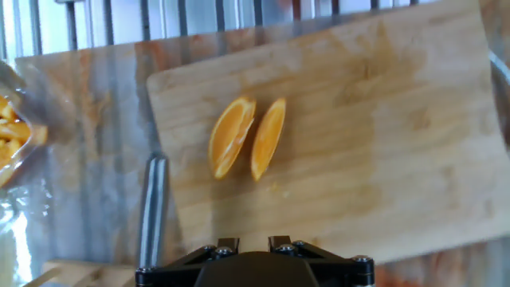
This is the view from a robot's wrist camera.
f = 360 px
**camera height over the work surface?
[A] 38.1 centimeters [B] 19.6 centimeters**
[A] 38.1 centimeters

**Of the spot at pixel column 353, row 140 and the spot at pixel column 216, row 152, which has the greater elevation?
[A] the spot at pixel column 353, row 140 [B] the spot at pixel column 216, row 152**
[B] the spot at pixel column 216, row 152

